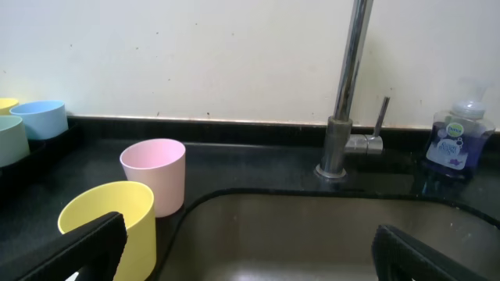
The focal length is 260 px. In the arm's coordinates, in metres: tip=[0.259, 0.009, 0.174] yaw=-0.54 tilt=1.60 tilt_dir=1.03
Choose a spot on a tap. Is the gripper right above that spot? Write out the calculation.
Tap: at (348, 78)
Going straight down, the gripper lands: below the picture
Offset right in the picture ≈ 0.134 m
Offset up in the picture ≈ 0.296 m
Picture right, in the arm's axes = (cos(yaw), sin(yaw)) = (cos(-0.54), sin(-0.54)) = (0.858, -0.514)
Picture up, in the arm's axes = (-sin(yaw), cos(yaw)) = (0.514, 0.858)
Move = offset right × picture right + offset up × picture up = 0.134 × (0.858, -0.514) + 0.296 × (0.514, 0.858) = (0.267, 0.185) m
Goal = tip + move = (0.259, 0.009) + (0.267, 0.185) = (0.526, 0.194) m
Length of the move = √(0.267² + 0.185²) = 0.325 m
Lined up (within 0.02 m)? 0.325 ≥ 0.02, so no
